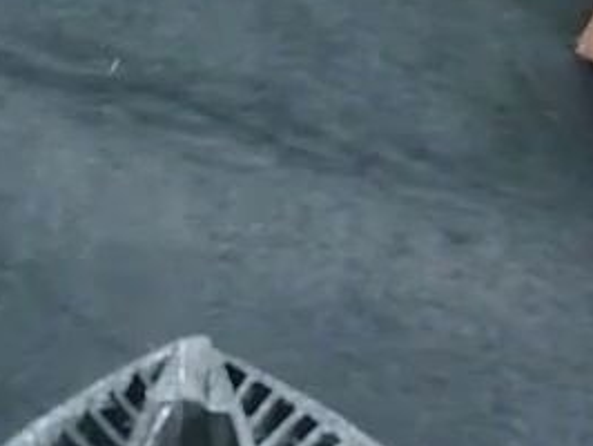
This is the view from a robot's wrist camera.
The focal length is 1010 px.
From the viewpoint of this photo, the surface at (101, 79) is 20.3 cm away.
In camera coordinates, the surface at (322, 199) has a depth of 20.0 cm.
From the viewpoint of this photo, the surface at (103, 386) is 11.5 cm away.
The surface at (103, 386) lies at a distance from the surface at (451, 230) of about 10.3 cm.
